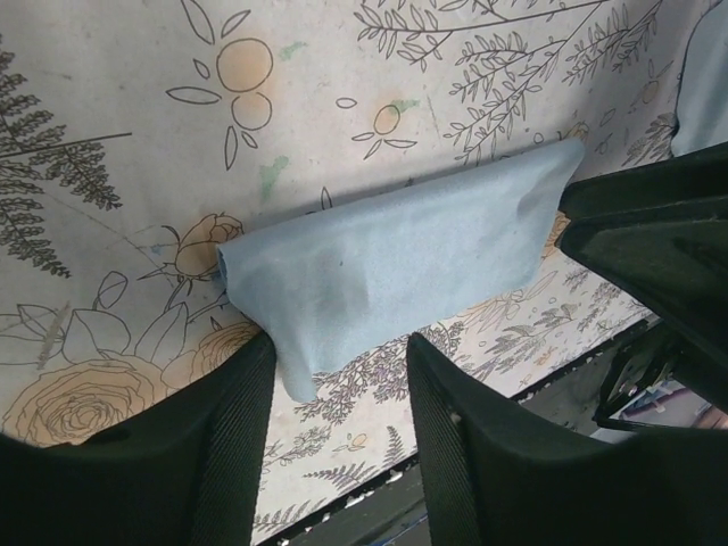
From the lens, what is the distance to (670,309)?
0.171 meters

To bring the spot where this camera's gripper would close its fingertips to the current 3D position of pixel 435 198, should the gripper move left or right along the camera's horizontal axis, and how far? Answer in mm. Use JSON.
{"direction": "right", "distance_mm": 29}

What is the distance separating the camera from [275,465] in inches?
7.39

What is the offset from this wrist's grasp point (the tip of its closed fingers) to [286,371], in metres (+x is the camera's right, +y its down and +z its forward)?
(-0.018, 0.012, 0.009)

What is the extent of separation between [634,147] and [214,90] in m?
0.188

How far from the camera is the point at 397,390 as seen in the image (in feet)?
0.689

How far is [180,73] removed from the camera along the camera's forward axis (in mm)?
98

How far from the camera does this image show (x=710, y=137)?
0.246 meters

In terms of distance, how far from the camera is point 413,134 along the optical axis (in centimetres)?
14.1

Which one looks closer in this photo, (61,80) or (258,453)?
(61,80)

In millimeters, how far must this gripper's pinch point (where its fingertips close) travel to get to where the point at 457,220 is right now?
58

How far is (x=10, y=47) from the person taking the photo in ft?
0.264

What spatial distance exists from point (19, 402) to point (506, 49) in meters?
0.161

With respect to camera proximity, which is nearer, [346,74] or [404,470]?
[346,74]

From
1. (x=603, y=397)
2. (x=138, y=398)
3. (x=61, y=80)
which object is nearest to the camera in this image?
(x=61, y=80)

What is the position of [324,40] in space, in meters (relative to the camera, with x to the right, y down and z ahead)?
(-0.009, -0.053, 0.112)

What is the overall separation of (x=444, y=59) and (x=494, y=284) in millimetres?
99

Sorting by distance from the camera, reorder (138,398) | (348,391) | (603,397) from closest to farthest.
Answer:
(138,398) → (348,391) → (603,397)

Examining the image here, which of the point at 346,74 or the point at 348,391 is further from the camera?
the point at 348,391

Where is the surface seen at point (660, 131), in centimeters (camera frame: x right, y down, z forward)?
(13.2, -6.3, 22.2)

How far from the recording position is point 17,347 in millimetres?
107

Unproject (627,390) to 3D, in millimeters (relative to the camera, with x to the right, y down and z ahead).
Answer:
(197, 88, 370)

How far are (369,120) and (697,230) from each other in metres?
0.111

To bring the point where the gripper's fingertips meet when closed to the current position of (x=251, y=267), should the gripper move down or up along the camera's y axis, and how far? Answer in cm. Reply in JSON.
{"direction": "up", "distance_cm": 2.2}

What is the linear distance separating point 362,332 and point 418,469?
12.7cm

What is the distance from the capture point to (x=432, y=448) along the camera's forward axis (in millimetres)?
104

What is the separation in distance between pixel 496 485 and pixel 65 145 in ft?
0.314
